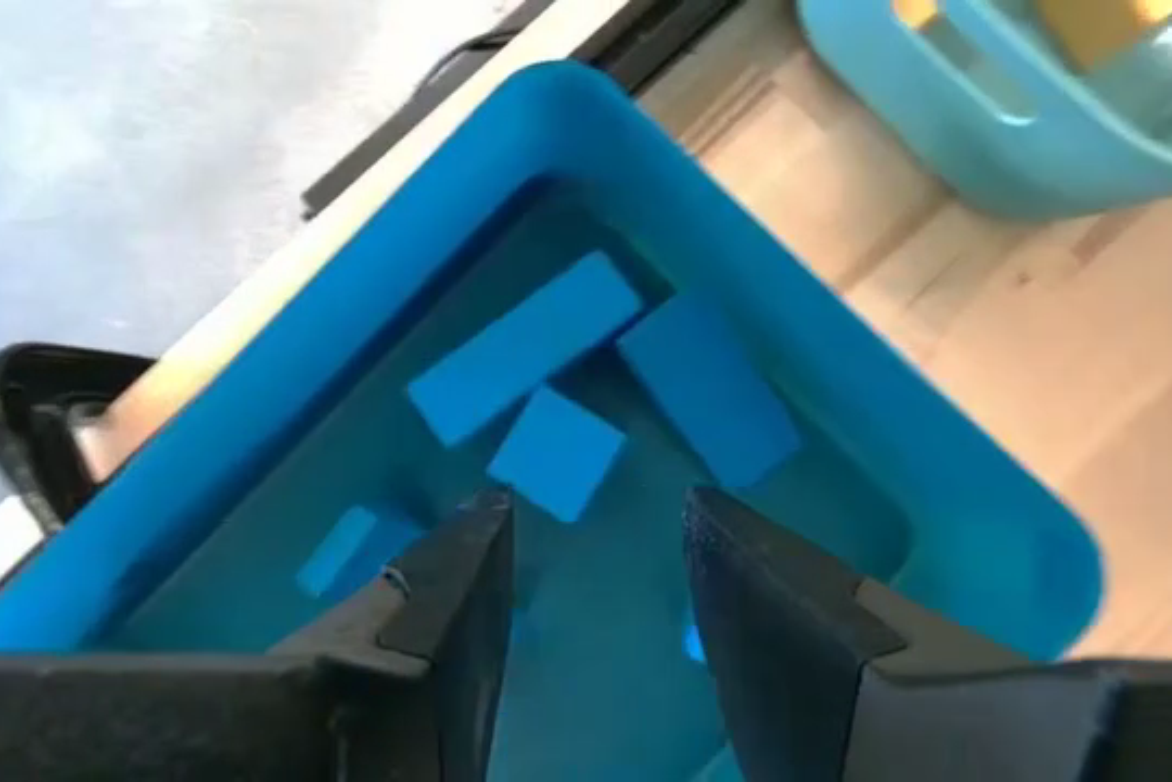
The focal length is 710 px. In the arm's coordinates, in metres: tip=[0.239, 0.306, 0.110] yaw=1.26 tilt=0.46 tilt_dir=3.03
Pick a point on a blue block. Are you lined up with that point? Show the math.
Blue block: pixel (565, 322)
Spot straight below the gripper: (617, 495)
Gap right in the image ≈ -0.015 m
Gap up in the image ≈ 0.053 m
Image right, in the arm's axes = (cos(yaw), sin(yaw)) = (cos(1.26), sin(1.26)) = (0.306, 0.952)
Image up, in the arm's axes = (-sin(yaw), cos(yaw)) = (-0.952, 0.306)
Move = gap right × image right + gap up × image up = -0.015 × (0.306, 0.952) + 0.053 × (-0.952, 0.306) = (-0.055, 0.002) m
Goal = tip + move = (0.239, 0.306) + (-0.055, 0.002) = (0.184, 0.308) m
Distance to move = √((-0.055)² + 0.002²) = 0.055 m
Lined up (within 0.02 m)? 0.055 ≥ 0.02, so no
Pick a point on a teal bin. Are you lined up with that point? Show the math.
Teal bin: pixel (558, 181)
Spot straight below the gripper: (617, 495)
Gap right in the image ≈ -0.017 m
Gap up in the image ≈ 0.102 m
Image right, in the arm's axes = (cos(yaw), sin(yaw)) = (cos(1.26), sin(1.26)) = (0.306, 0.952)
Image up, in the arm's axes = (-sin(yaw), cos(yaw)) = (-0.952, 0.306)
Move = gap right × image right + gap up × image up = -0.017 × (0.306, 0.952) + 0.102 × (-0.952, 0.306) = (-0.102, 0.015) m
Goal = tip + move = (0.239, 0.306) + (-0.102, 0.015) = (0.137, 0.321) m
Distance to move = √((-0.102)² + 0.015²) = 0.103 m
Lined up (within 0.02 m)? 0.103 ≥ 0.02, so no
